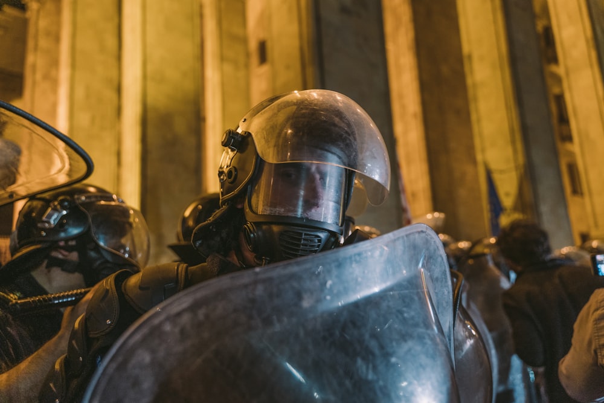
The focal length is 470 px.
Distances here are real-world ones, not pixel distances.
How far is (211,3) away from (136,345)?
41.2 ft

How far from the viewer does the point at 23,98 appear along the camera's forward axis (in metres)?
9.30

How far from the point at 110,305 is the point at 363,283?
2.50 ft

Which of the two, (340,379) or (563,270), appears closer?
(340,379)

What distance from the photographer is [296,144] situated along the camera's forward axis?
1386mm

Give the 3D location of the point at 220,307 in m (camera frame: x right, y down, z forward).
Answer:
(-0.13, 0.17, 0.77)

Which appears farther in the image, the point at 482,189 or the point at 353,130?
the point at 482,189

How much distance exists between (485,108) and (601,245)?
4154mm

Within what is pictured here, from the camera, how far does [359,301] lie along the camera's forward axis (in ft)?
2.81

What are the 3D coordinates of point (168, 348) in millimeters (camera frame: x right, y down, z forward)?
(-217, 238, 758)

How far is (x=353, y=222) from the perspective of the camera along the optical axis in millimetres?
2438

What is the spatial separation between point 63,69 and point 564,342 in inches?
340

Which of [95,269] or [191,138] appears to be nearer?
[95,269]

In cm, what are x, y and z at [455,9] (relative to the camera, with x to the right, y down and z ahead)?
(385, -482, 1174)

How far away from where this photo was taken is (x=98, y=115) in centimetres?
841

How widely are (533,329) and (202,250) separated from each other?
2.07 m

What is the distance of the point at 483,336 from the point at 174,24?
6408mm

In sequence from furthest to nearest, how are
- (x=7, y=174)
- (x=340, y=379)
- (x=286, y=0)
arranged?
(x=286, y=0) → (x=7, y=174) → (x=340, y=379)

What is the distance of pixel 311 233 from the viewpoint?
1.40 meters

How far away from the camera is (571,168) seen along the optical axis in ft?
63.0

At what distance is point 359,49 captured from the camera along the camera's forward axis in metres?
6.49

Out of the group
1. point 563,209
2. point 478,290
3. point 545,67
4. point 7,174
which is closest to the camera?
point 7,174

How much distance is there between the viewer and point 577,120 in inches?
442
